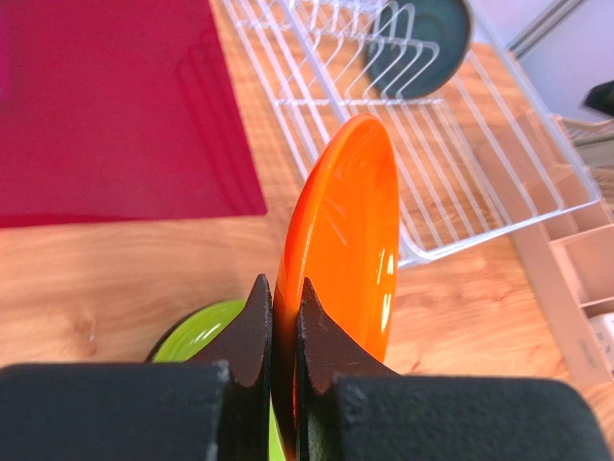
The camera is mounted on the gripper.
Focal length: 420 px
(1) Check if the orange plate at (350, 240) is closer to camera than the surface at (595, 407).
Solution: Yes
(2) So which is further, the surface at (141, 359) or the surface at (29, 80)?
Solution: The surface at (29, 80)
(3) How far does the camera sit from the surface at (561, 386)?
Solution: 3 cm
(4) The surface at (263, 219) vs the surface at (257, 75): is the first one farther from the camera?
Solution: No
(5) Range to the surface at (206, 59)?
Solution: 44 cm
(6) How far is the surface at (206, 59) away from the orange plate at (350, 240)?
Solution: 33 cm
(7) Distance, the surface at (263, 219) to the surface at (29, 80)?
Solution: 23 cm
